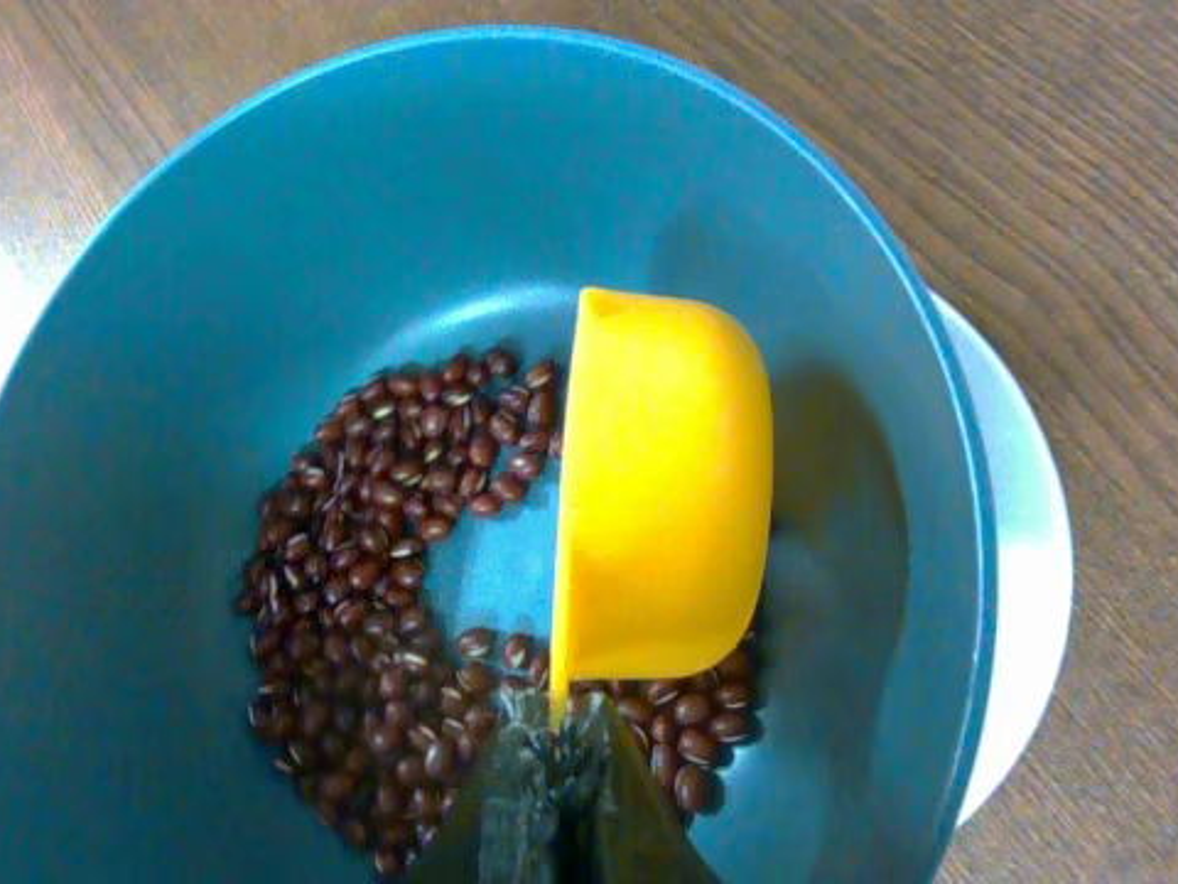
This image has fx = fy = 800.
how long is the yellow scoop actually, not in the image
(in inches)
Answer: 2.1
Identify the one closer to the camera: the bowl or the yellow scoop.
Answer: yellow scoop
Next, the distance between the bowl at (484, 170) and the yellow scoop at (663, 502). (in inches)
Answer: 3.3
